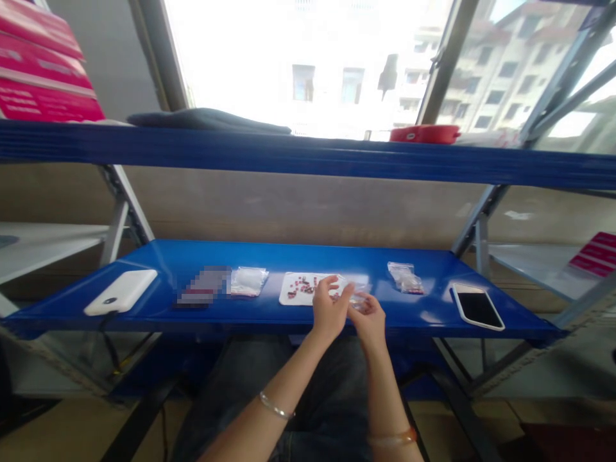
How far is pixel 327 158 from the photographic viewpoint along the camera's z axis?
8.89 inches

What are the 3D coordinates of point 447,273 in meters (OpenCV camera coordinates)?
(0.558, 0.225, 0.780)

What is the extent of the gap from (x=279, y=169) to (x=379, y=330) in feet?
1.187

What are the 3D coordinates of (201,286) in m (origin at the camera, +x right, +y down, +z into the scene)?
(-0.256, 0.180, 0.515)

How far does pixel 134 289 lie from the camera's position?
0.476m

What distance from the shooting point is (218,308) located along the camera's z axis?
467mm

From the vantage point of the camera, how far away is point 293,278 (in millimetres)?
555

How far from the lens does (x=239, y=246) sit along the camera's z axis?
2.785 ft

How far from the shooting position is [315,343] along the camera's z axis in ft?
1.001

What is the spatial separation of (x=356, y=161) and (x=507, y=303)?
2.196ft

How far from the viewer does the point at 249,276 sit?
0.546 metres

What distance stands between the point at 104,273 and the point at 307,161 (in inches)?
30.56

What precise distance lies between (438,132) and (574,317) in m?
0.583

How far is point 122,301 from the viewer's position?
43.3 centimetres

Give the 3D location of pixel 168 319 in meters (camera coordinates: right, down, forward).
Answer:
(-0.301, 0.256, 0.463)

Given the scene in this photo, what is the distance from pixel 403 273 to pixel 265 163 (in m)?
0.504

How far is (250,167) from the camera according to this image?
243 mm
